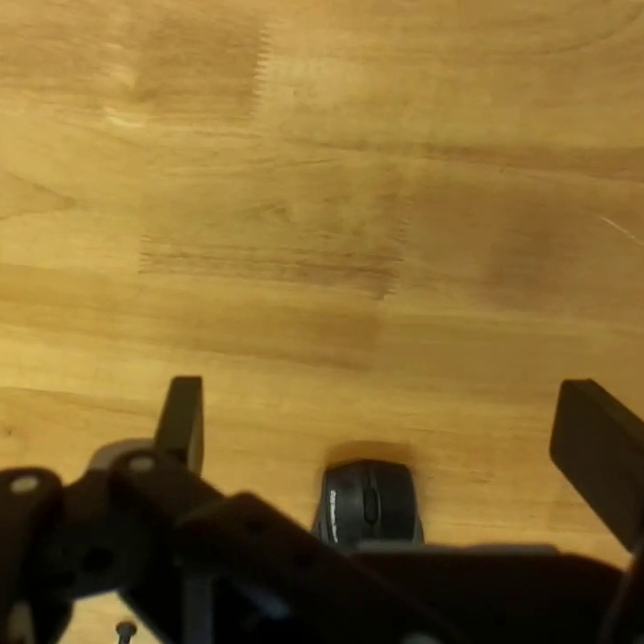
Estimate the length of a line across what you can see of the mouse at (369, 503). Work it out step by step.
True size ~ 5.9 cm
Endpoints: (317, 508), (416, 499)
Size in the image = sqrt((416 - 317)**2 + (508 - 499)**2) = 99 px
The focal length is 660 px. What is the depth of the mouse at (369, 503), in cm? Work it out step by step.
Distance from the camera = focal length * true size / size in the image = 660 * 5.9 / 99 = 39.3 cm
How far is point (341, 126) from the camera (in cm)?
31.3
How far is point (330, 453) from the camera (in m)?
0.400
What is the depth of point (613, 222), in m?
0.332
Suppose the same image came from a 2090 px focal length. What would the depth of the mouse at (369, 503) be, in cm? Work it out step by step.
Distance from the camera = focal length * true size / size in the image = 2090 * 5.9 / 99 = 124.6 cm
